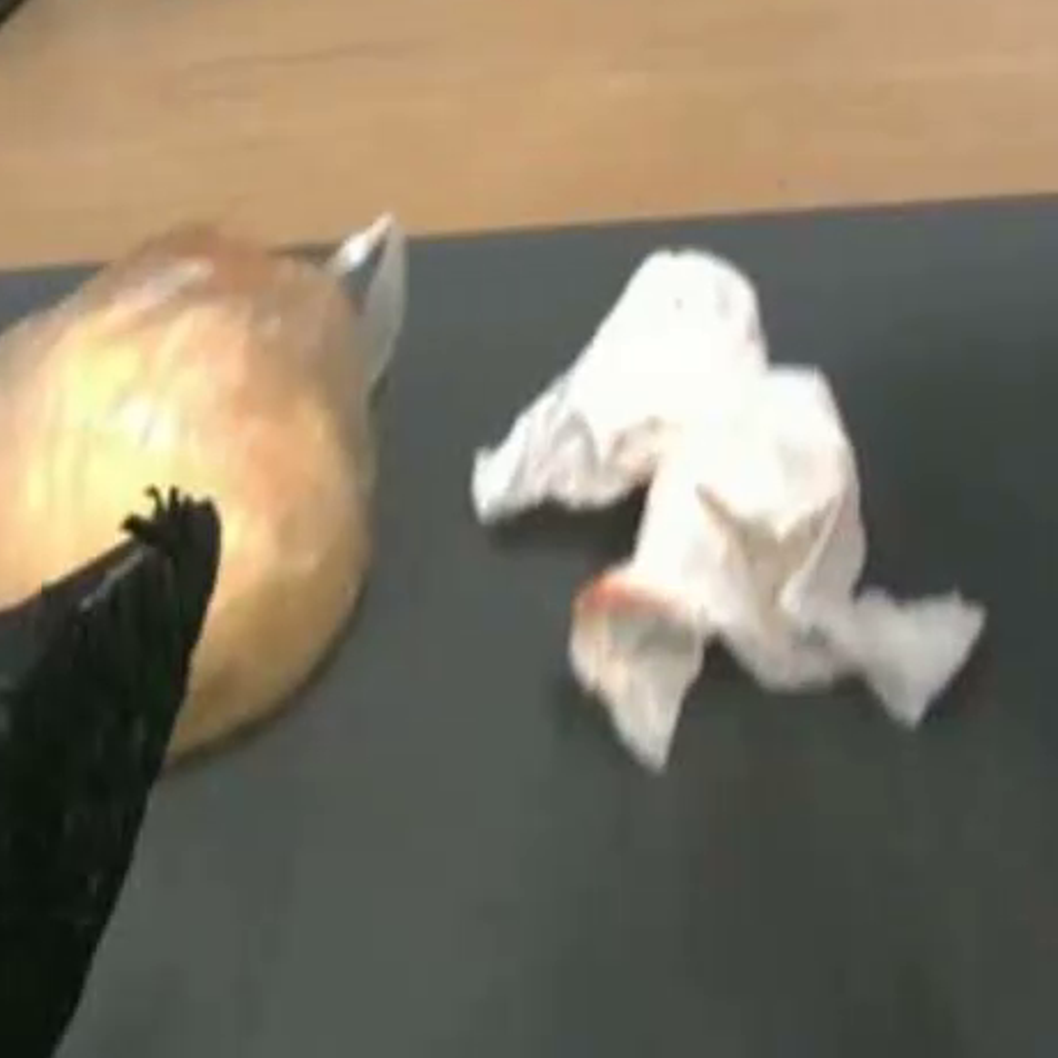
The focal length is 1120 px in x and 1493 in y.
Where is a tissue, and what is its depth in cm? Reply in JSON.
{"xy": [750, 553], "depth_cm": 21.1}
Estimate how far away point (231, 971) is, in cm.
18.4
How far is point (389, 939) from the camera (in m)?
0.188
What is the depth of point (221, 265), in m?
0.213
